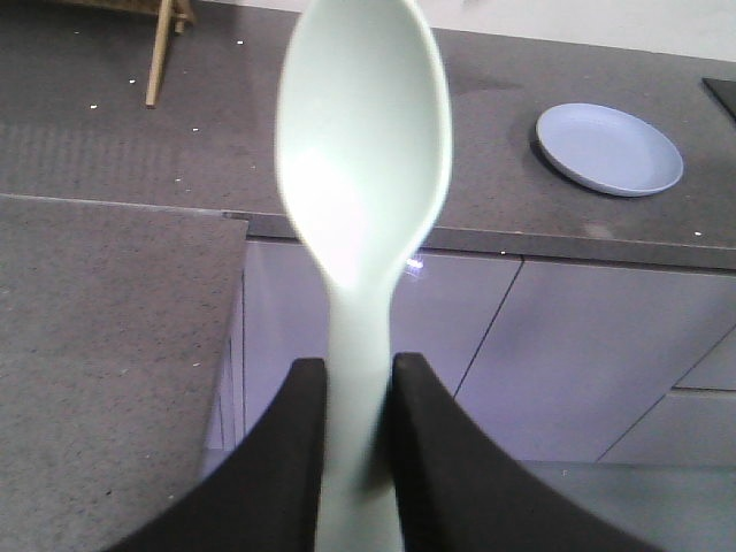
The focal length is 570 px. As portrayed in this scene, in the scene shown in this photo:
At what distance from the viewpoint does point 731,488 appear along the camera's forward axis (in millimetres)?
1443

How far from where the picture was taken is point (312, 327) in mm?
924

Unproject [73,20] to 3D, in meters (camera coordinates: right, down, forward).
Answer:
(-0.485, -0.393, 1.000)

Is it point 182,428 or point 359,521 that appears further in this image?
point 182,428

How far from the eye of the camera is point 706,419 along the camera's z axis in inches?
46.03

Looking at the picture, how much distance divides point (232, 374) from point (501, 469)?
98.7 centimetres

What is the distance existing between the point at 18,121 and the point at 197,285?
39.1cm

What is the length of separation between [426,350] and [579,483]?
0.723 meters

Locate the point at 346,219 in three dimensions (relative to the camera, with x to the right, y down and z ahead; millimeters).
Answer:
(-2, -7, 136)

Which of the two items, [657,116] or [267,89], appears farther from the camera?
[657,116]

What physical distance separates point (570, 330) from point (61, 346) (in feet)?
2.439

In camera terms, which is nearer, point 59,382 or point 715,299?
point 59,382

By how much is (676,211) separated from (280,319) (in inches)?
24.17

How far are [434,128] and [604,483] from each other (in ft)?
5.042

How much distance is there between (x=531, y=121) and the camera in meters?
0.960

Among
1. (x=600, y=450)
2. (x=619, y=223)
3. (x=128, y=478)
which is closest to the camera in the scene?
(x=128, y=478)

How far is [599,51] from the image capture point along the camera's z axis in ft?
3.869

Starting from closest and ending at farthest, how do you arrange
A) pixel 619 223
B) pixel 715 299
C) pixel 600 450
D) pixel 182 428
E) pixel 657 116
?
pixel 182 428 < pixel 619 223 < pixel 715 299 < pixel 657 116 < pixel 600 450

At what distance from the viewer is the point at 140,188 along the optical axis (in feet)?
2.416

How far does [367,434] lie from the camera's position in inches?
4.32

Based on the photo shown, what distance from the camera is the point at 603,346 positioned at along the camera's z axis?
0.971 meters

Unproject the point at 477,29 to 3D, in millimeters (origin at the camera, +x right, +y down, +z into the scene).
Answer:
(253, -444, 1171)

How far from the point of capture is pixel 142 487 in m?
0.482
